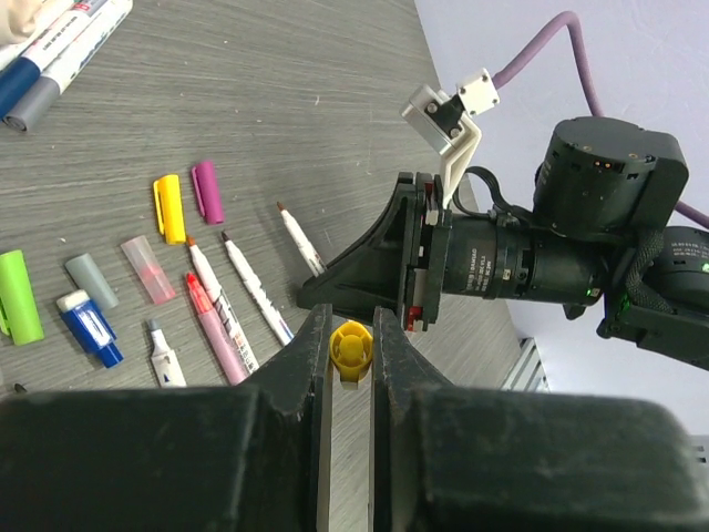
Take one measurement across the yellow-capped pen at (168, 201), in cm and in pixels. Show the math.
Real size ≈ 4.1 cm
Opposite edges: (165, 176), (173, 244)
Apparent size = √((173 − 165)² + (244 − 176)²) = 68 px
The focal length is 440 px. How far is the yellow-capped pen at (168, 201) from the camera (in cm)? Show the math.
Distance = focal length × real size ÷ apparent size = 440 × 4.1 ÷ 68 = 26.5 cm
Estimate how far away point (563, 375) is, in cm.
74.4
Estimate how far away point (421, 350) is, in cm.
46.3
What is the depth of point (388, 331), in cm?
11.8
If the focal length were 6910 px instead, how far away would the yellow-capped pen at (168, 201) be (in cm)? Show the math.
Distance = focal length × real size ÷ apparent size = 6910 × 4.1 ÷ 68 = 416.6 cm
